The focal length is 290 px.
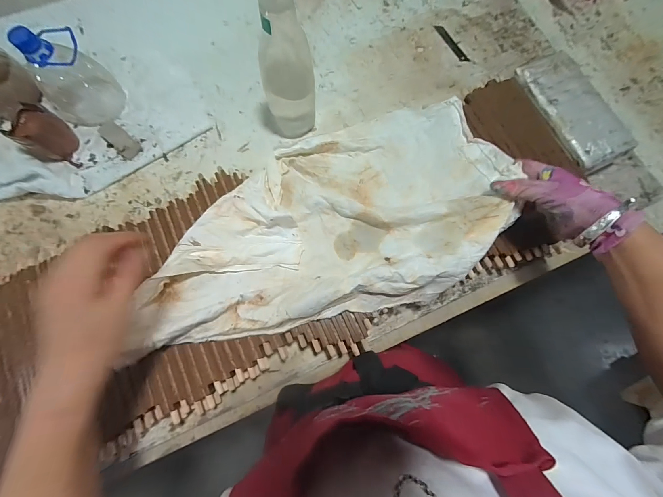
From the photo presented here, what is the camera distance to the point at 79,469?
230 millimetres

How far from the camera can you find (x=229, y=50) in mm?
557

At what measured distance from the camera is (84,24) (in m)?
0.569

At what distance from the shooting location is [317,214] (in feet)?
1.382

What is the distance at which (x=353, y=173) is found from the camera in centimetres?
43.8

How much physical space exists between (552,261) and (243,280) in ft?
1.612

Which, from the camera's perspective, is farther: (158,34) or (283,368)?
(158,34)

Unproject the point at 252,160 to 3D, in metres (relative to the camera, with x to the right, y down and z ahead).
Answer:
(-0.139, -0.154, 0.504)

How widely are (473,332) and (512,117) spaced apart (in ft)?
3.183

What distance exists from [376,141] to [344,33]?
30.2 centimetres

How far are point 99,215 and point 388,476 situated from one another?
21.61 inches

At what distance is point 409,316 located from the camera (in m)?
0.443

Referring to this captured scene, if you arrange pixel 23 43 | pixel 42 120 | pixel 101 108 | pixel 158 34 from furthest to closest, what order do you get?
pixel 158 34 → pixel 101 108 → pixel 42 120 → pixel 23 43

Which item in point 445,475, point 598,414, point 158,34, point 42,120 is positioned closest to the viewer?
point 445,475

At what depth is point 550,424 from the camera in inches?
7.58

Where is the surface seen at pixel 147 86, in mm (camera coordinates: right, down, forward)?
(-342, -302, 537)

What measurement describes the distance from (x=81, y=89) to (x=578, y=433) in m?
0.761

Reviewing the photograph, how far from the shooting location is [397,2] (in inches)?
23.67

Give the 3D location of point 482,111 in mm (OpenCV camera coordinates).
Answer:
(253, -229, 482)

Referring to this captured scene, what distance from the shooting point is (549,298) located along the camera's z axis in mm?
1351

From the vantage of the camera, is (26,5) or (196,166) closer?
(196,166)

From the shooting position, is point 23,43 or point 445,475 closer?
point 445,475

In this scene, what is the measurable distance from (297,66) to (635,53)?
73.2 centimetres
